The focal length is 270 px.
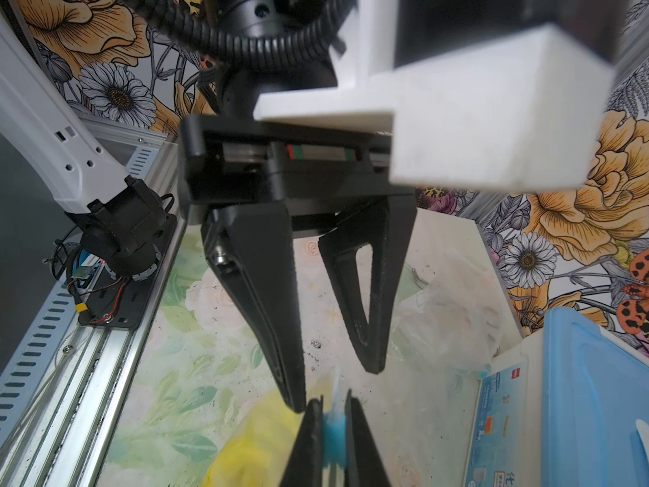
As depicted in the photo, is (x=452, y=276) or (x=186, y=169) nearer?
(x=186, y=169)

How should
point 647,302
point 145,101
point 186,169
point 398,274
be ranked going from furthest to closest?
point 145,101, point 647,302, point 398,274, point 186,169

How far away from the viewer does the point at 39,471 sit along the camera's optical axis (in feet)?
0.95

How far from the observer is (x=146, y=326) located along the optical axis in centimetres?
39.1

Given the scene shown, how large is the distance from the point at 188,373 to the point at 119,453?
0.10 m

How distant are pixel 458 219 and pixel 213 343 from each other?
2.213 ft

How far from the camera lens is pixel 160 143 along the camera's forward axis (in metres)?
0.59

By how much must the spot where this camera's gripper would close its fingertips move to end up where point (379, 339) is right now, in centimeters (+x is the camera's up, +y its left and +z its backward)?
(0.9, -2.4, -4.3)

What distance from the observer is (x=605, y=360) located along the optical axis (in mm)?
357

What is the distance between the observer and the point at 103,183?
1.010 ft

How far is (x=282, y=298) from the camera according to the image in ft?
0.34

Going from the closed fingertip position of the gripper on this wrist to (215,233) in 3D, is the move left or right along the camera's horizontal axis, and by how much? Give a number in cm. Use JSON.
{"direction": "left", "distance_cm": 4.4}

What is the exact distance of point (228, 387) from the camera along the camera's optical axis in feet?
1.24

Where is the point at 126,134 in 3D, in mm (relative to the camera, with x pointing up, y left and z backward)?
(209, 408, -589)

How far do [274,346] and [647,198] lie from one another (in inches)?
26.79

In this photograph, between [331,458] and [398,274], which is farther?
[398,274]

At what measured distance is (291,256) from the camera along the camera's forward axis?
0.341ft

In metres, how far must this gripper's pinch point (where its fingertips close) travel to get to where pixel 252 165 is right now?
0.09

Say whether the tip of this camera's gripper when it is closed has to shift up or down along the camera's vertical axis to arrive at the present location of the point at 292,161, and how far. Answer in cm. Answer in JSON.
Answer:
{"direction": "up", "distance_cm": 8.2}

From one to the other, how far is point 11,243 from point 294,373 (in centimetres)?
53.2

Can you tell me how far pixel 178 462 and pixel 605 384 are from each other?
1.795ft

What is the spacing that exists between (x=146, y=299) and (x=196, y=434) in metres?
0.19

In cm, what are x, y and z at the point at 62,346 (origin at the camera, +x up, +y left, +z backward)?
(-12.3, 33.4, -35.6)

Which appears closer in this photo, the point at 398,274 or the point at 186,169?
the point at 186,169

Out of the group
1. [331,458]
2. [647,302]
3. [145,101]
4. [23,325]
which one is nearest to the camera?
[331,458]

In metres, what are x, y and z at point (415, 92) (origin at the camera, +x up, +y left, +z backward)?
(0.028, -0.018, -0.054)

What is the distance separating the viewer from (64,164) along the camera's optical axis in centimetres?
28.4
